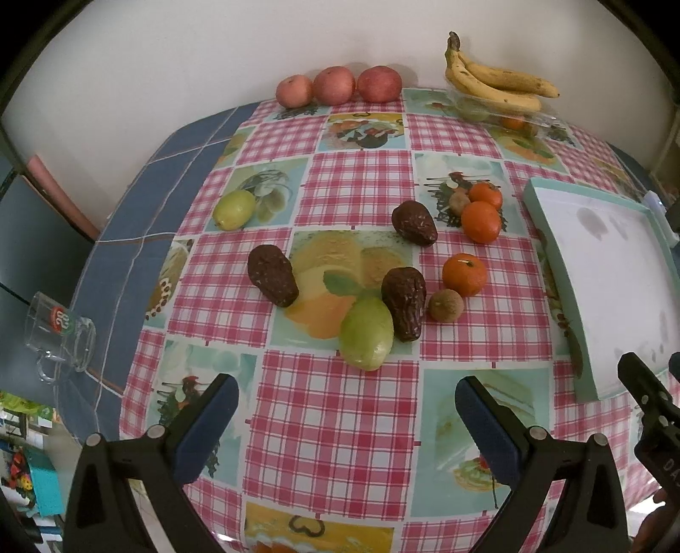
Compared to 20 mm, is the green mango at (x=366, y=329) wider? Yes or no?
yes

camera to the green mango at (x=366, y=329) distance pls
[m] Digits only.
0.169

